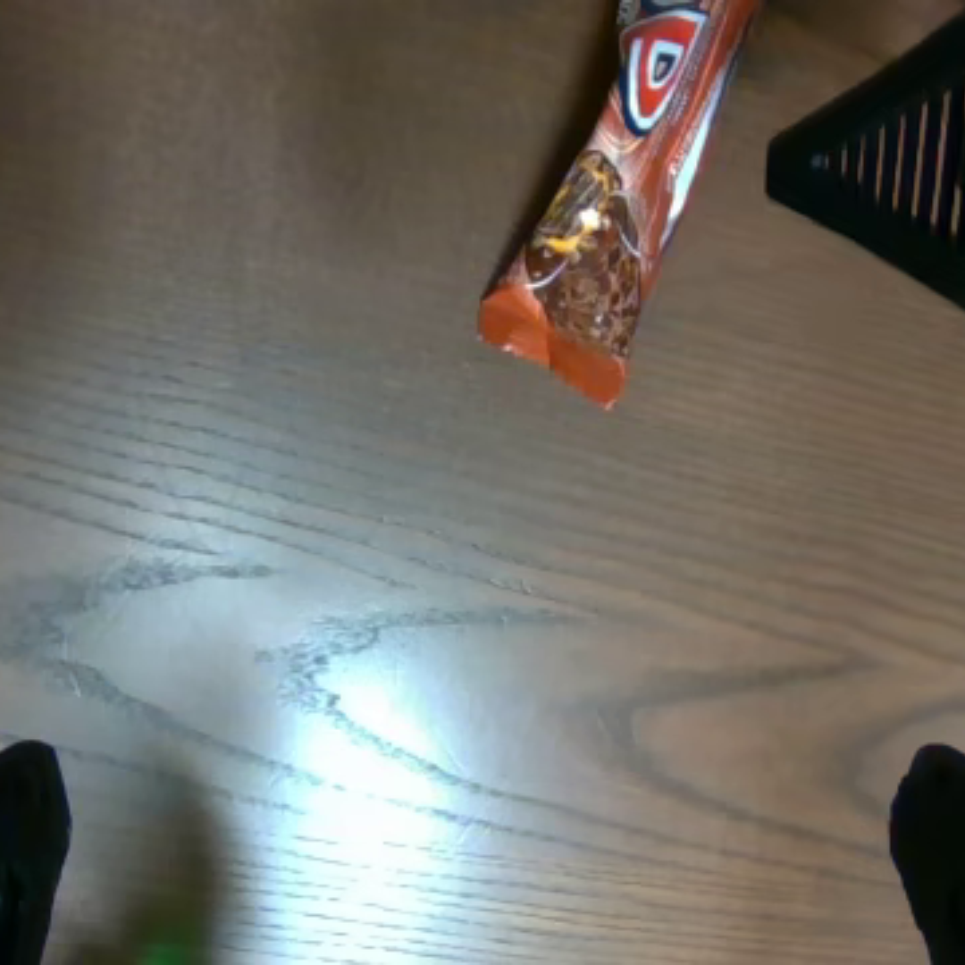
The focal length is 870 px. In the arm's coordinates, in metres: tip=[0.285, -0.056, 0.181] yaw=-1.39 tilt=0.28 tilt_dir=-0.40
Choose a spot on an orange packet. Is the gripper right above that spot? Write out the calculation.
Orange packet: pixel (561, 309)
Going straight down, the gripper lands at: (379, 459)
Error right in the image ≈ 0.053 m
Error up in the image ≈ 0.048 m
Image right, in the arm's axes = (cos(yaw), sin(yaw)) = (cos(-1.39), sin(-1.39)) = (0.180, -0.984)
Image up, in the arm's axes = (-sin(yaw), cos(yaw)) = (0.984, 0.180)
Move = error right · image right + error up · image up = 0.053 · (0.180, -0.984) + 0.048 · (0.984, 0.180) = (0.057, -0.044) m
Goal = tip + move = (0.285, -0.056) + (0.057, -0.044) = (0.342, -0.100) m
Distance to move = √(0.057² + (-0.044)²) = 0.072 m
Lined up (within 0.02 m)? 0.072 ≥ 0.02, so no
